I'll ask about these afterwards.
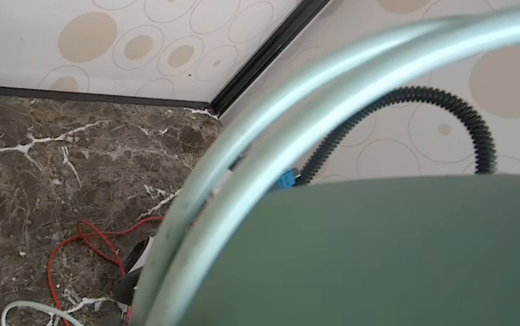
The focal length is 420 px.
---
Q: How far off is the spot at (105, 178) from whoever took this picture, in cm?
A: 62.1cm
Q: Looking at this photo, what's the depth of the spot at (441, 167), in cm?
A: 82.1cm
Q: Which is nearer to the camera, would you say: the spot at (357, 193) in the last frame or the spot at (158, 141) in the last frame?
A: the spot at (357, 193) in the last frame
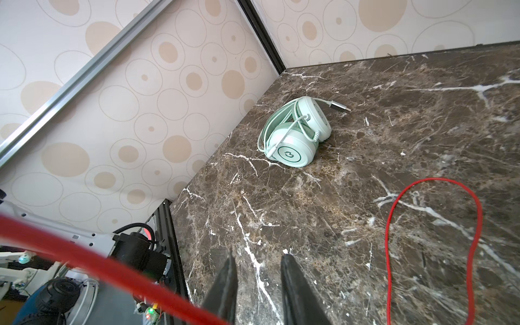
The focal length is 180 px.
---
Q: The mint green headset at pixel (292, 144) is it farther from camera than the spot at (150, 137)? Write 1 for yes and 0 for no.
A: 0
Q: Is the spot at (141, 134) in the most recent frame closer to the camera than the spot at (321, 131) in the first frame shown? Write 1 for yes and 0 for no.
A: 0
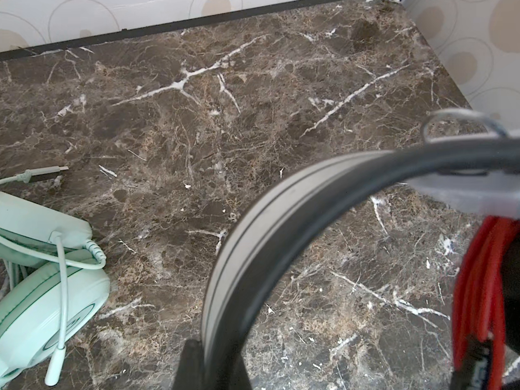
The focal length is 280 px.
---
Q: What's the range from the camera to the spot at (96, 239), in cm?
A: 29.8cm
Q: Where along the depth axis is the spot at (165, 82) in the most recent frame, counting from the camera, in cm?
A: 39.1cm
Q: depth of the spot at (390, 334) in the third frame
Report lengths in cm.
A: 38.5cm
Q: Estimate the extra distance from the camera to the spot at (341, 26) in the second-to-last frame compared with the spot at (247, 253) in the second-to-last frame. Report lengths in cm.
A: 14.7cm
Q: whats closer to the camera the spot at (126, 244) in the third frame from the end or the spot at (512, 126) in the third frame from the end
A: the spot at (126, 244) in the third frame from the end
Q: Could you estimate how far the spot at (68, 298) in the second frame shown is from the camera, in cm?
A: 56.5cm
